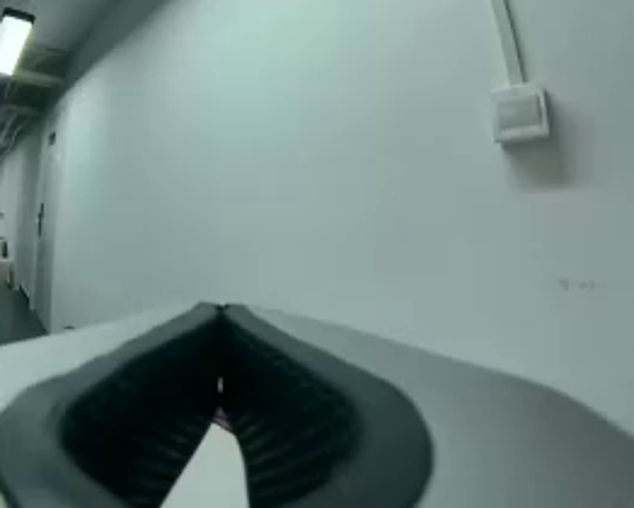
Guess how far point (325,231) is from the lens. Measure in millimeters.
Approximately 895 millimeters

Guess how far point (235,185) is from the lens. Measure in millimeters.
Approximately 1095 millimeters

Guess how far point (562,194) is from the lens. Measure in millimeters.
Approximately 584 millimeters

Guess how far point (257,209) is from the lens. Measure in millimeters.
Approximately 1040 millimeters

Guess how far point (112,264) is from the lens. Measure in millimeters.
Approximately 1774 millimeters

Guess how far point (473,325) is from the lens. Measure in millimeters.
Approximately 703 millimeters

